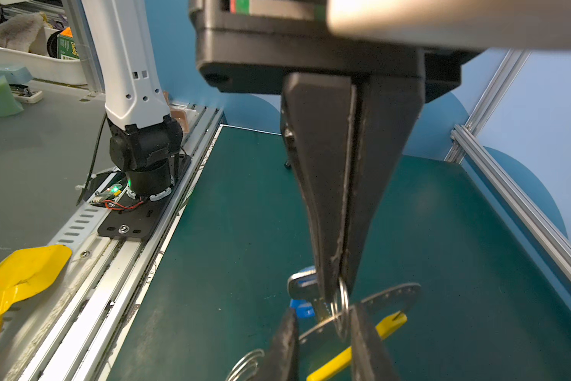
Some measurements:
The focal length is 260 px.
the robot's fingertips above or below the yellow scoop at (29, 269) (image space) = below
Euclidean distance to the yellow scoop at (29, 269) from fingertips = 0.419m
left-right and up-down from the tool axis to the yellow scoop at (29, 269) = 0.355m left, then 0.147m down
